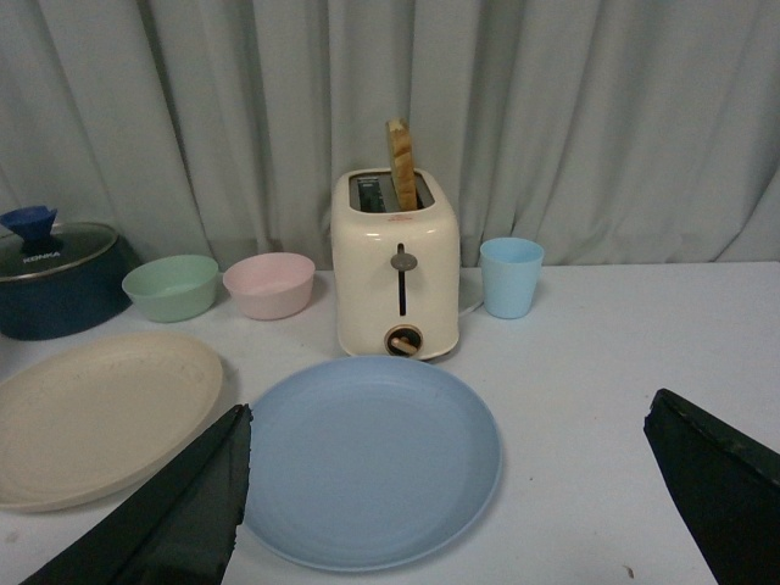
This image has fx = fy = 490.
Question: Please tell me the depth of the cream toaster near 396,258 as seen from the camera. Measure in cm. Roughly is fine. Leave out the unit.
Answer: 45

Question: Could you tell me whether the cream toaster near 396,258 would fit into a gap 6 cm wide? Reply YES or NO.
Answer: NO

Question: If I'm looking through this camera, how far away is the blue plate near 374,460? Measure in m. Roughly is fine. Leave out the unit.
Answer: 0.41

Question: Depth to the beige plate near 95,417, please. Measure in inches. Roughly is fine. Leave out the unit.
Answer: 18

